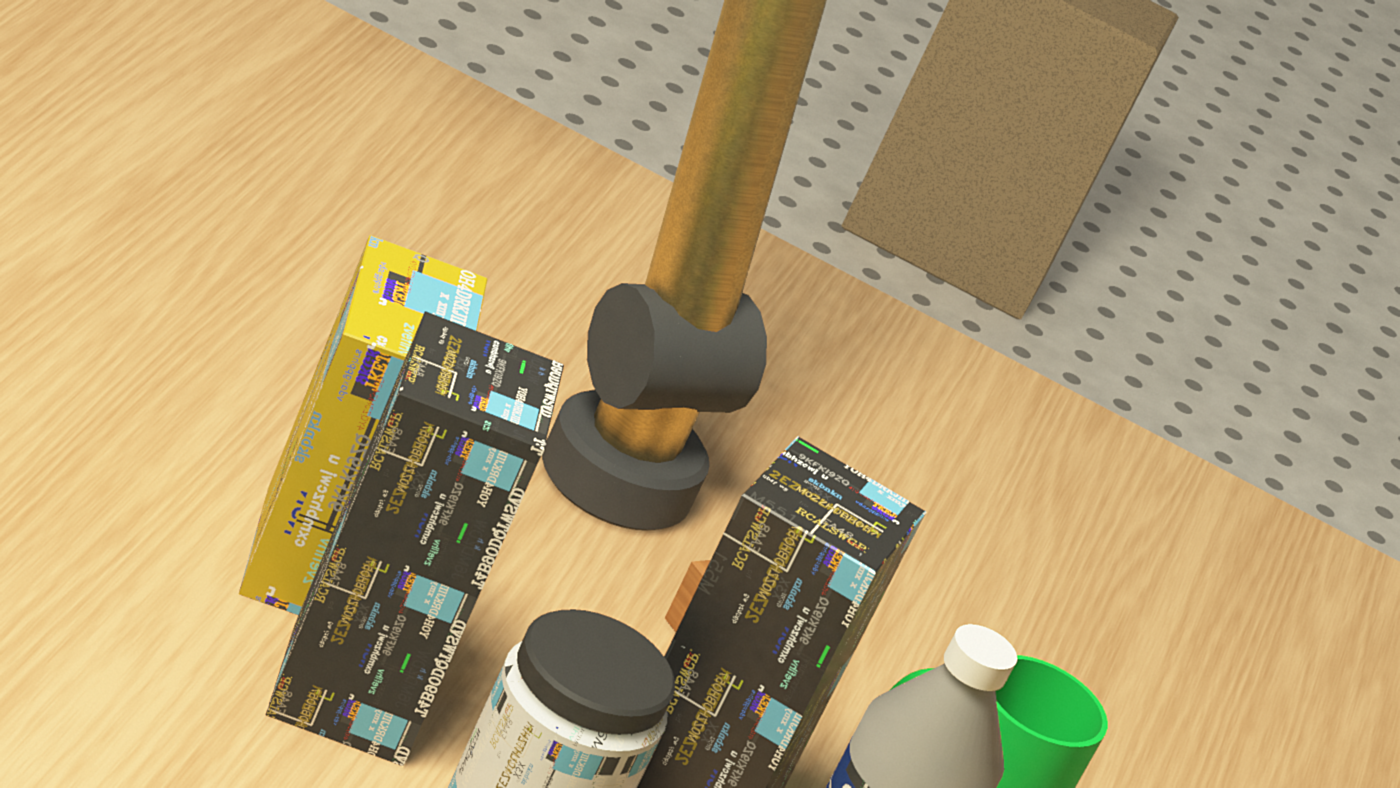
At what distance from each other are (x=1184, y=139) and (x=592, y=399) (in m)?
2.336

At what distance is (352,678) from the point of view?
174.5 centimetres

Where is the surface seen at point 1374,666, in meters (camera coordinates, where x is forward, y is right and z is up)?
(2.188, 0.391, -0.158)

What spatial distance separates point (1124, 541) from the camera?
2.196m

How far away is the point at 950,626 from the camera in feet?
6.723

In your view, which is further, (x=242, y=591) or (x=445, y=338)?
(x=242, y=591)

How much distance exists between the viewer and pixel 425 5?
3.824 m

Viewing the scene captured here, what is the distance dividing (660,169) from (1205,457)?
0.605 m

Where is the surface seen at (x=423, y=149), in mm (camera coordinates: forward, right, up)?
(2258, -166, 146)

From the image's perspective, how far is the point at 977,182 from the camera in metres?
3.705

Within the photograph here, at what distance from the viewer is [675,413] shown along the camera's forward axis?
1.986 m

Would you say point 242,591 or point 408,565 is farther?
point 242,591

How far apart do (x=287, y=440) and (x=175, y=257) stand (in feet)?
0.681

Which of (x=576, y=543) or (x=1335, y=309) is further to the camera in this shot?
(x=1335, y=309)

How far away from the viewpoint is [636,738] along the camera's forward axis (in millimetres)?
1698

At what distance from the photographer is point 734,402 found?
1992 millimetres

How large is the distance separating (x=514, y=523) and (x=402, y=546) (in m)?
0.267
